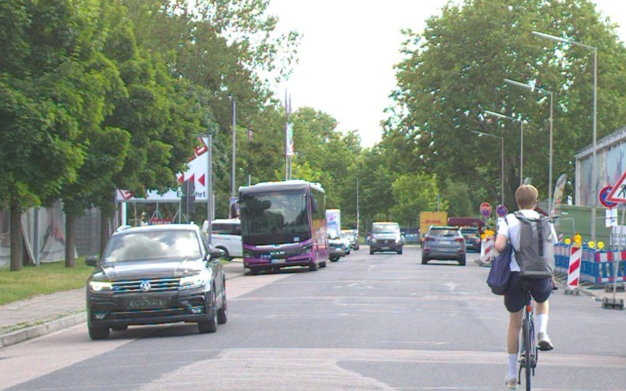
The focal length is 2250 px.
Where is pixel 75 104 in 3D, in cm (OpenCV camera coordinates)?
(-557, -211, 5320)

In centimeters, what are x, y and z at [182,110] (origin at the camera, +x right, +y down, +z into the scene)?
(-418, -271, 7250)

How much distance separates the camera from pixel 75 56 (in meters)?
54.4

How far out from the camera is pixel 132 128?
6407 centimetres

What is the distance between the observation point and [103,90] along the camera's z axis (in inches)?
2146

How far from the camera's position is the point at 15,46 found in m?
53.3

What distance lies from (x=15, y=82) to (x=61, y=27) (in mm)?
2311

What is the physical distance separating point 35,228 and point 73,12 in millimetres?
12324

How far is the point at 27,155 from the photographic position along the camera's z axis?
5267 centimetres

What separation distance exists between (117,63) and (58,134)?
13.3 meters

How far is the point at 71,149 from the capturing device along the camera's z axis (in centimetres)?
5319

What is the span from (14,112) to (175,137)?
2291 cm

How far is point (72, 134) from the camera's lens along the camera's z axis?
2090 inches

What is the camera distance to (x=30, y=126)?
52253mm

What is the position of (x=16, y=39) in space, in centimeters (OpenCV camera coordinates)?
(-698, -364, 5348)

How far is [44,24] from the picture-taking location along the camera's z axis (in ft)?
176
